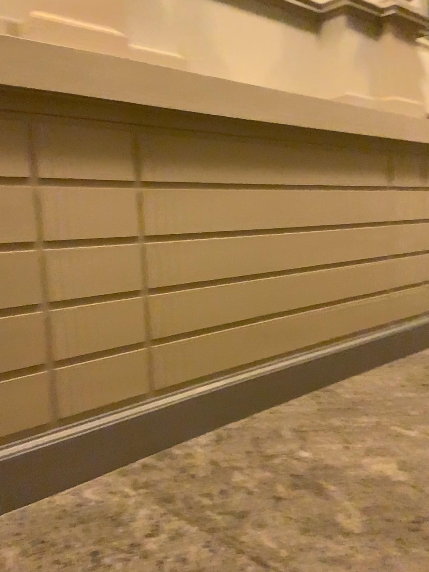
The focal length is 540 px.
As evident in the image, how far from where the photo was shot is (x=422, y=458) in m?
2.89

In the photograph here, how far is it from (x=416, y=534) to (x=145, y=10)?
3105 millimetres

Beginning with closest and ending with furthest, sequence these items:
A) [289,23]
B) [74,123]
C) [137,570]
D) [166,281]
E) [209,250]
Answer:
[137,570]
[74,123]
[166,281]
[209,250]
[289,23]

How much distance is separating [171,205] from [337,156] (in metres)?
1.85

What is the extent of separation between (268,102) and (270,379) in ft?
6.28

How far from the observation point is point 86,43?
8.99ft

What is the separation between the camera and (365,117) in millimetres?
4471

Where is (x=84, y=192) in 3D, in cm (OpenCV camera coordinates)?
(-68, -49, 281)

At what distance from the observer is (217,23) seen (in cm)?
397

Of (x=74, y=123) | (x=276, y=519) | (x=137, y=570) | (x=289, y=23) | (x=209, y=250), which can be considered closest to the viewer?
(x=137, y=570)

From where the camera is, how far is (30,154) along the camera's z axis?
2584 mm

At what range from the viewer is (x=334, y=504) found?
245 centimetres

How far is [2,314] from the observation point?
2.53 metres

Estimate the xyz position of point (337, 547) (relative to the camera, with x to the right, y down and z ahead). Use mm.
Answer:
(479, 1020, 2125)

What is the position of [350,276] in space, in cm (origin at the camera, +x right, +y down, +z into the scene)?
(117, -8, 470)

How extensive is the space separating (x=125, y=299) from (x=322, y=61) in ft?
9.51

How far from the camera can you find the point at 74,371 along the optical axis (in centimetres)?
283

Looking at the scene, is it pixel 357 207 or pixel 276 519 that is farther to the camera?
pixel 357 207

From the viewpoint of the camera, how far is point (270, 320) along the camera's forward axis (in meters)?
3.96

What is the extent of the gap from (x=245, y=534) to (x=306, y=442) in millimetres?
1009

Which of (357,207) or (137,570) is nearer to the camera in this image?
(137,570)

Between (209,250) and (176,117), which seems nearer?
(176,117)

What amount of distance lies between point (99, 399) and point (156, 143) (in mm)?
1476
